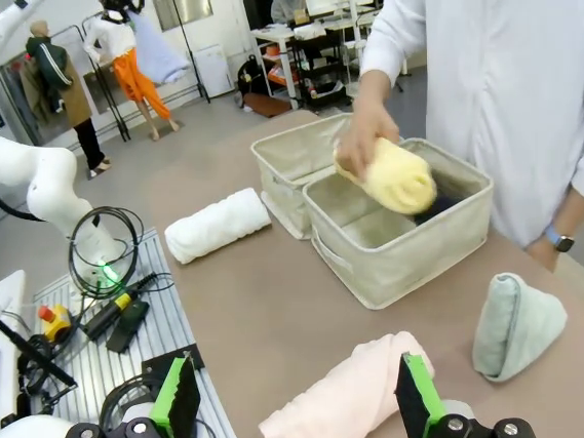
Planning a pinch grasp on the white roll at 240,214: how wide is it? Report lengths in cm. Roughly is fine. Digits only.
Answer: 8
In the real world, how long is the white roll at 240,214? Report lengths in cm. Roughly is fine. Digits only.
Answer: 21
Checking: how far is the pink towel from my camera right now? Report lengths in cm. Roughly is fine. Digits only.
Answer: 40
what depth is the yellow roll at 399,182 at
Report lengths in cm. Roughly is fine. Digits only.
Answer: 51
